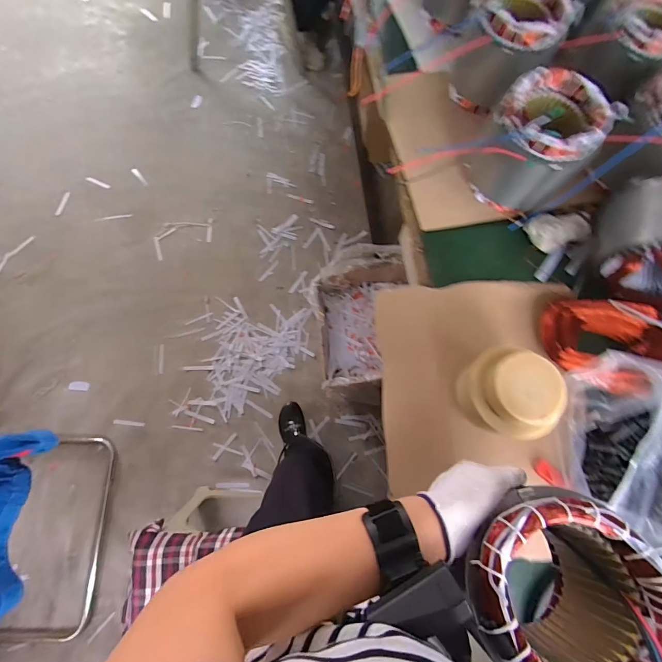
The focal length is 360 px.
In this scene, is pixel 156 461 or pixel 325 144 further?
pixel 325 144

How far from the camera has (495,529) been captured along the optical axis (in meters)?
0.30

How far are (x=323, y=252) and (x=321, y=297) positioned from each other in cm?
35.0

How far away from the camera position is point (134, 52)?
1947 millimetres

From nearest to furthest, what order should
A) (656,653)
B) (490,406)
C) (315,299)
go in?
1. (656,653)
2. (490,406)
3. (315,299)

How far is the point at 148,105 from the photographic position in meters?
1.80

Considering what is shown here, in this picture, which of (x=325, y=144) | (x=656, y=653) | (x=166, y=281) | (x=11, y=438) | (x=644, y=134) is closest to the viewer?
(x=656, y=653)

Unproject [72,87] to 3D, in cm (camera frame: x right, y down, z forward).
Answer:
(-130.9, -123.6, 182.1)

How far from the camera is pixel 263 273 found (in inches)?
59.07

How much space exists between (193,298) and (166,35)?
1.57m

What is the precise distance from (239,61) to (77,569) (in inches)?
91.12

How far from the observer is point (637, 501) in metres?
0.44

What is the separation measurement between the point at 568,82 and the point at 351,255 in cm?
79.0

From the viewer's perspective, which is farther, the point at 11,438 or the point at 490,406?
the point at 11,438

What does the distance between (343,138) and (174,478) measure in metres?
1.60

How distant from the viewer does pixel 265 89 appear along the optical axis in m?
1.81

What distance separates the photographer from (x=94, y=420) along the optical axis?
1.32m

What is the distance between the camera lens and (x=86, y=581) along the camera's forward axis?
3.884 ft

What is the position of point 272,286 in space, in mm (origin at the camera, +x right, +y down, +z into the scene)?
(-243, -185, 1491)

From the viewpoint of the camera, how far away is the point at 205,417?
1.33m

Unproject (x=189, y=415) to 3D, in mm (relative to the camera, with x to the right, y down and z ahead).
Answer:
(-525, 312, 1330)

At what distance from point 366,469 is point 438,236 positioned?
880 mm

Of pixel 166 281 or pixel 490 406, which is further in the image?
pixel 166 281
